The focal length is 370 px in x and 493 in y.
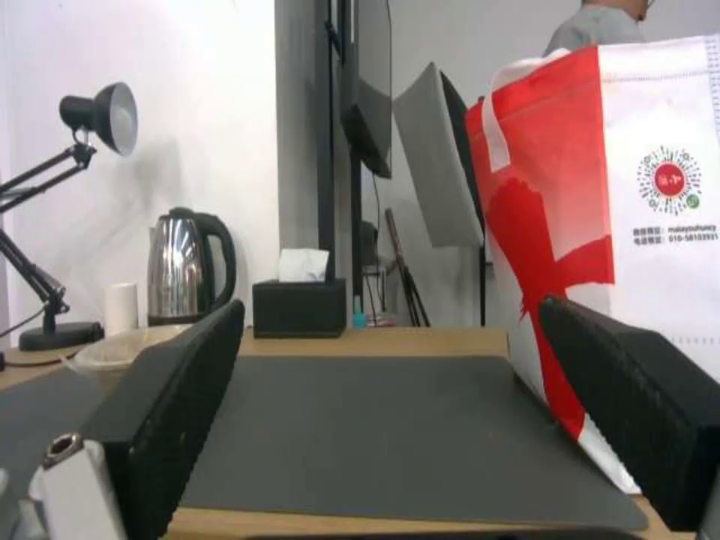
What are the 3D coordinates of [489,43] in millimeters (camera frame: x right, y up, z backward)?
(951, 1273, -2714)

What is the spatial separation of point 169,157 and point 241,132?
0.222 m

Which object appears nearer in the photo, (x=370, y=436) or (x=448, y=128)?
(x=370, y=436)

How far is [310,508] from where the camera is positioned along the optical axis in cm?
29.9

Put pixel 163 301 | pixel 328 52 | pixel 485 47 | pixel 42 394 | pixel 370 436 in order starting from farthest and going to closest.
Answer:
pixel 485 47 → pixel 328 52 → pixel 163 301 → pixel 42 394 → pixel 370 436

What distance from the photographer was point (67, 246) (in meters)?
1.077

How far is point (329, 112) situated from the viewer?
1.037 m

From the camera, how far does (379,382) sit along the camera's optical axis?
1.859ft

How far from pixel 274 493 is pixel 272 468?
0.117 feet

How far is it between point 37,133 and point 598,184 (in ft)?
4.573

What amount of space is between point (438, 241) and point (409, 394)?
1464 mm

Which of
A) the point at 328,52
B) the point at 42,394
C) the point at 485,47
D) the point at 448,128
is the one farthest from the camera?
the point at 485,47

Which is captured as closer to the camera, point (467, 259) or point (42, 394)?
point (42, 394)

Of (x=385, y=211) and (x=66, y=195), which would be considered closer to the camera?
(x=66, y=195)

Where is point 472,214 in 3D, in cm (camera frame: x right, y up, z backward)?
(51.0, 19.4, -167.9)

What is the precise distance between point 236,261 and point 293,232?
0.172 meters

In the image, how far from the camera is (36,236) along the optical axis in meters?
1.084

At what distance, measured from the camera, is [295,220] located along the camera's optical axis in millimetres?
1086

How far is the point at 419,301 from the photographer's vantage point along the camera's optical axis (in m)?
2.812

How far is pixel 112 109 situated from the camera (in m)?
0.793

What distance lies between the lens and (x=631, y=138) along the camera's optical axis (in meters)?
0.309

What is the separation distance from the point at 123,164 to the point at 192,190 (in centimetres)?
22.0

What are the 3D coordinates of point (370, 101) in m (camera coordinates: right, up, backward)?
(0.023, 0.357, -1.028)
